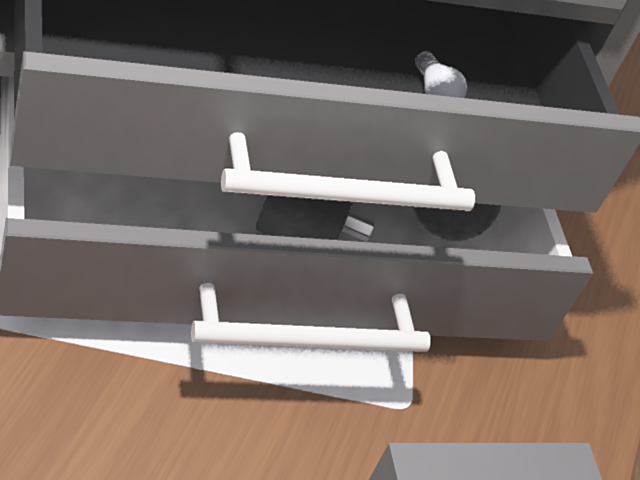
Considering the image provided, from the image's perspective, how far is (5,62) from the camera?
27.49 inches

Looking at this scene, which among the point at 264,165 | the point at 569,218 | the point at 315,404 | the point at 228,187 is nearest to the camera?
the point at 228,187

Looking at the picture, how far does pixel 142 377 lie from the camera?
2.309ft

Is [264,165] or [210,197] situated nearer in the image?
[264,165]

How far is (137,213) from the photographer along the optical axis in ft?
2.475

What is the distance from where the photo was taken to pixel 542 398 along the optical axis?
0.772 meters

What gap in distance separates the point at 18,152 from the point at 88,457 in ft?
0.526

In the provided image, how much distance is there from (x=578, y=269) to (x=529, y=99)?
0.389ft

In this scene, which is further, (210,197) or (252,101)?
(210,197)

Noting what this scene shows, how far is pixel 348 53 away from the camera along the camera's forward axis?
0.768 metres

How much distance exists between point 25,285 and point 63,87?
118 mm

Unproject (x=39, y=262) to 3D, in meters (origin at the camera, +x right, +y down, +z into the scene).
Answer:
(-0.142, 0.011, 0.654)

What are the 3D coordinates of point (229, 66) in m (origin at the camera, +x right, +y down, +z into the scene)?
(-0.051, -0.098, 0.730)

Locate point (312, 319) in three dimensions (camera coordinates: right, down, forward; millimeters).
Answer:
(-4, 45, 725)

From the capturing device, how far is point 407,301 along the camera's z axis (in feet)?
2.380

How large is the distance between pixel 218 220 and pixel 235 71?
0.093 m

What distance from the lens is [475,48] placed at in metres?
0.806

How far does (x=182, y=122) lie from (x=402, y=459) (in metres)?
0.200

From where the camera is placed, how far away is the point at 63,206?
29.23 inches

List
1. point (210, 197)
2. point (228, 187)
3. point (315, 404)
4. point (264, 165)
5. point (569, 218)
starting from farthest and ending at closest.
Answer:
point (569, 218), point (210, 197), point (315, 404), point (264, 165), point (228, 187)

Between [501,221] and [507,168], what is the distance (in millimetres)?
139

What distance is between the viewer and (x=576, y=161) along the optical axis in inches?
27.44
